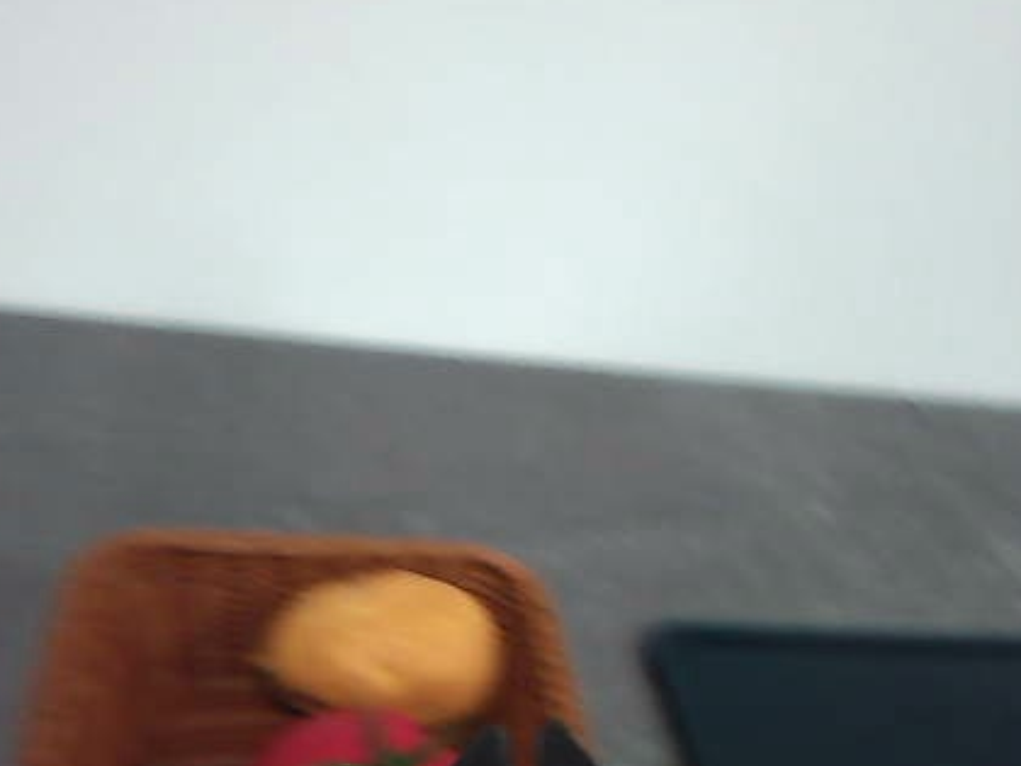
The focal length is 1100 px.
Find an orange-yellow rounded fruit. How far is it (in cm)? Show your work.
Location: (395, 638)
Edges: (272, 621), (499, 663)
Size in pixels = √((499 − 272)² + (663 − 621)²) = 231 px
Actual size ≈ 9.4 cm
Distance from the camera = focal length × actual size / size in pixels = 1100 × 9.4 / 231 = 44.8 cm
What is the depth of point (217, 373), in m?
0.694
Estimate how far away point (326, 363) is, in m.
0.733
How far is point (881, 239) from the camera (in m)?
0.805
